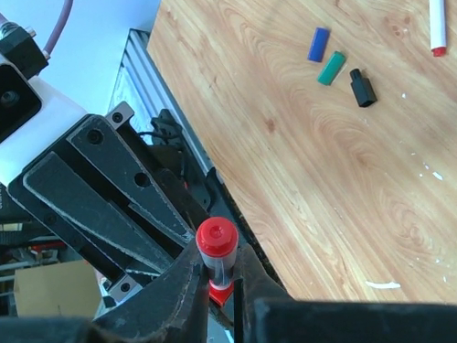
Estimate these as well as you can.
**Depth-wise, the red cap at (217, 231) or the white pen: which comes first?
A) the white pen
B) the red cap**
B) the red cap

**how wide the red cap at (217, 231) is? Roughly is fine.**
12 mm

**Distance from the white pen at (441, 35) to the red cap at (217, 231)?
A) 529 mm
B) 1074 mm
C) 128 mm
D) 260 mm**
D) 260 mm

